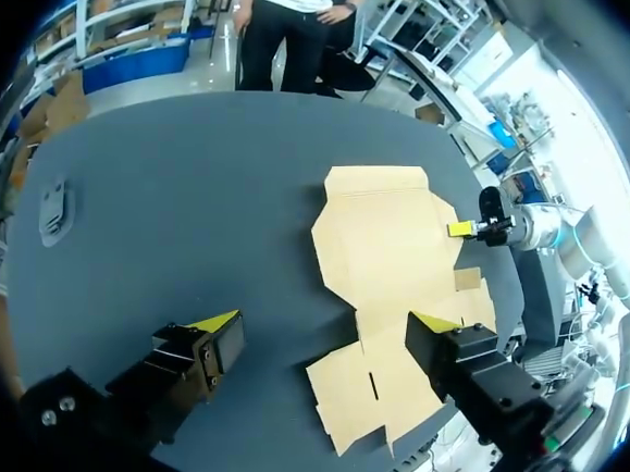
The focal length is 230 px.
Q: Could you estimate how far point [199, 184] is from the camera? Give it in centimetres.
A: 27.0cm
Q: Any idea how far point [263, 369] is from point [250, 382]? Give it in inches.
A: 0.9in
